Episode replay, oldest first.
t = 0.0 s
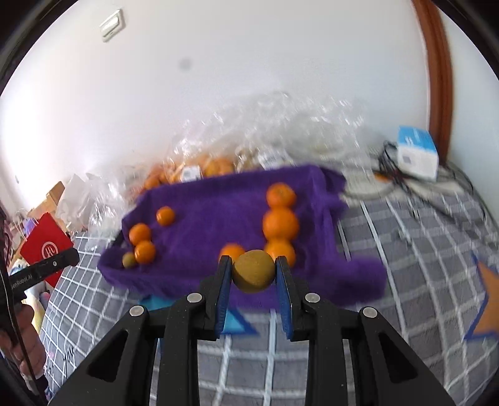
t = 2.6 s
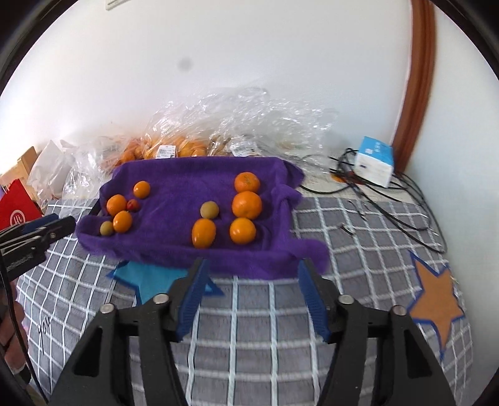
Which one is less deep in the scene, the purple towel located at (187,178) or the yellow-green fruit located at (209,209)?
the yellow-green fruit
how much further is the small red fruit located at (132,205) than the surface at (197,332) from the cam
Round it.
approximately 4 in
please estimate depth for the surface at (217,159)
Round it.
approximately 14 in
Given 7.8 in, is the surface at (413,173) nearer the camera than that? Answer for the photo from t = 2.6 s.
no
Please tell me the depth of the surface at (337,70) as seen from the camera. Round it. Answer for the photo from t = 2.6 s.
approximately 13 in
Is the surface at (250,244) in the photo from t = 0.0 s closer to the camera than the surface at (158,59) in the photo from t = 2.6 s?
yes
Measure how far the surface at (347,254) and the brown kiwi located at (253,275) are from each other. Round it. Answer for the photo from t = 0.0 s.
approximately 6 in
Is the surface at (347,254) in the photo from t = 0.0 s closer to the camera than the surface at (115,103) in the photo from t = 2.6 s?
yes
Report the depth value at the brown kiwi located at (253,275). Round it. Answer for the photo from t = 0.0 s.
approximately 4 in
